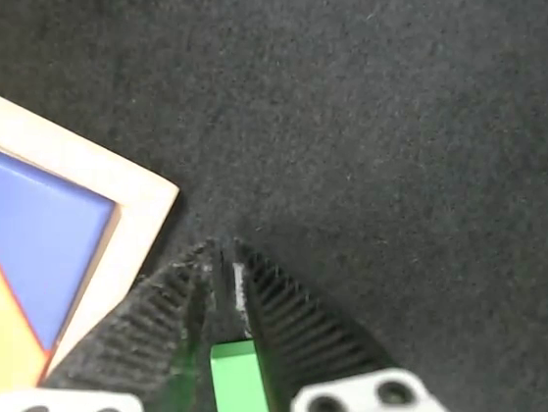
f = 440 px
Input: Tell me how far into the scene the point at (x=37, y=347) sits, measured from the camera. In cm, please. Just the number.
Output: 12.9
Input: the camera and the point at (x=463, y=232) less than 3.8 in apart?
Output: no
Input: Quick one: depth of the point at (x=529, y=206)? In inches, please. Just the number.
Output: 5.5
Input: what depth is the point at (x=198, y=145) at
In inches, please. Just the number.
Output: 4.9
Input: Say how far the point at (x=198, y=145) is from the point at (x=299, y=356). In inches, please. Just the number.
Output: 2.6
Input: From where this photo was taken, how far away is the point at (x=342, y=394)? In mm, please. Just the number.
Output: 79
